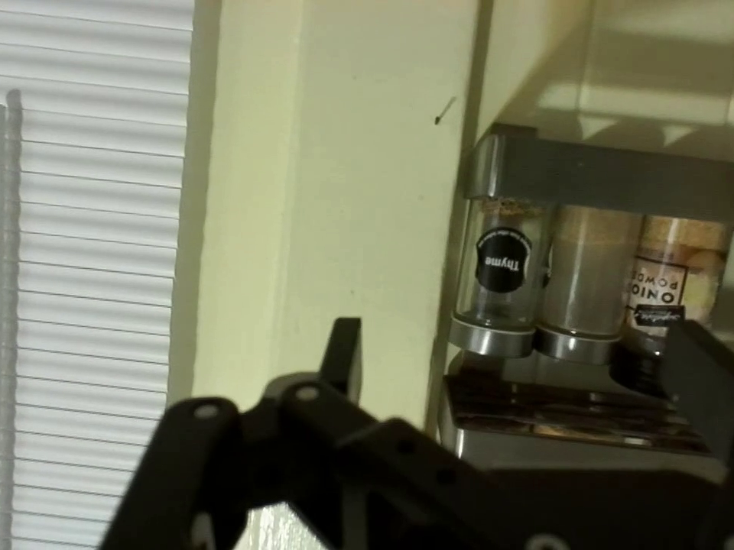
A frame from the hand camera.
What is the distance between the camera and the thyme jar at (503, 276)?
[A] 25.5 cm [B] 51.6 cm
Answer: [A] 25.5 cm
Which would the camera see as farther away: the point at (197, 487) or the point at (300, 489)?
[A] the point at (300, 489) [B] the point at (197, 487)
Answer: [A] the point at (300, 489)
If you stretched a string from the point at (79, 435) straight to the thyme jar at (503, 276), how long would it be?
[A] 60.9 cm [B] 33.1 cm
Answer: [B] 33.1 cm
